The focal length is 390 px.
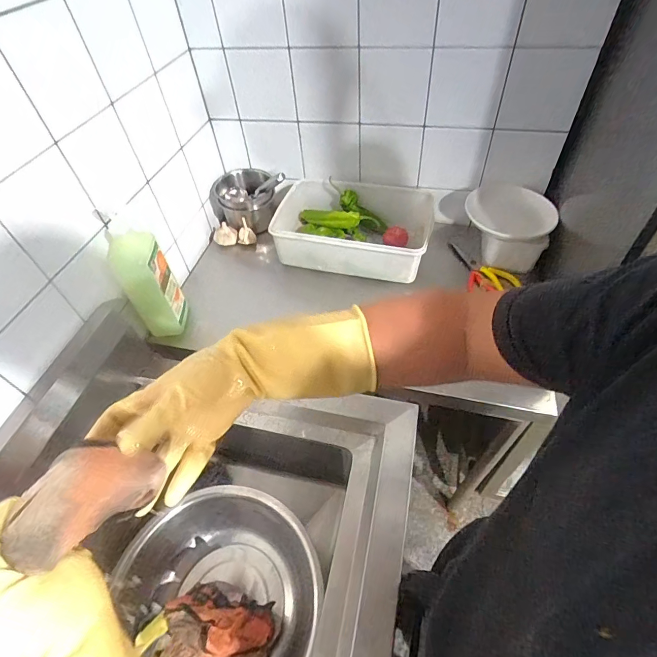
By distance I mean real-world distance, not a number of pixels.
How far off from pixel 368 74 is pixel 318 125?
0.155 metres

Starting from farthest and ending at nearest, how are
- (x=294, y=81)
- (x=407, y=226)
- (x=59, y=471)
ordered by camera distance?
(x=407, y=226) → (x=294, y=81) → (x=59, y=471)

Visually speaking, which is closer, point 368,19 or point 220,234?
point 368,19

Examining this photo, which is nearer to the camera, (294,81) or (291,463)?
(294,81)

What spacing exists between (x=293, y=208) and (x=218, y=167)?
0.606 ft

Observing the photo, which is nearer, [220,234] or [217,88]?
[217,88]

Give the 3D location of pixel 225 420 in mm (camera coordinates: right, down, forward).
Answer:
(-99, 89, 374)

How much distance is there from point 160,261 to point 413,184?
531 mm

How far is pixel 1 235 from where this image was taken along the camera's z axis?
0.477m

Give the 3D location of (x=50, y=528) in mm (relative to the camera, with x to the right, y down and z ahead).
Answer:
(-193, 139, 271)

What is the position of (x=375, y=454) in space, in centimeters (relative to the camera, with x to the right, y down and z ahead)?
(7.9, 21.1, 65.1)

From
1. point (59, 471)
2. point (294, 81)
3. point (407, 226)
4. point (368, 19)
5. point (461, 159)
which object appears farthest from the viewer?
point (407, 226)

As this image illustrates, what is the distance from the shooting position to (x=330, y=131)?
746 millimetres

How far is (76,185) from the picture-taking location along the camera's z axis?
56.0 cm

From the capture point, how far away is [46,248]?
0.534m

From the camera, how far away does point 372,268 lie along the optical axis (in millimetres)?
802

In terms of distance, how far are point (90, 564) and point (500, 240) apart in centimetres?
74.3

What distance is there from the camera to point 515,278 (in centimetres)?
78.0

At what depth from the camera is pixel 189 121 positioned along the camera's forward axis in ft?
2.540

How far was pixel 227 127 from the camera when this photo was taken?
30.57 inches

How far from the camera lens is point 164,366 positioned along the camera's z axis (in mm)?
743

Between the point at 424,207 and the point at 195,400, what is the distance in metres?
0.664

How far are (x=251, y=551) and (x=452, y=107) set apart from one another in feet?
2.873
